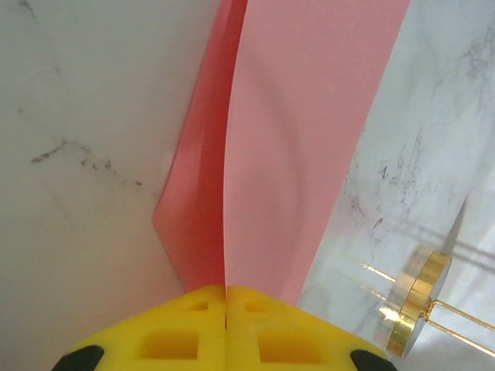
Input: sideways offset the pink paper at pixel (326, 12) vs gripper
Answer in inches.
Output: 1.1 inches to the right
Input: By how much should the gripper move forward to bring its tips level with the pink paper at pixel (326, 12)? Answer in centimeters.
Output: 5.3 centimeters
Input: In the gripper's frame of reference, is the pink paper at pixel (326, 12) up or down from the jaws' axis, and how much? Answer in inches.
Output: 2.4 inches up
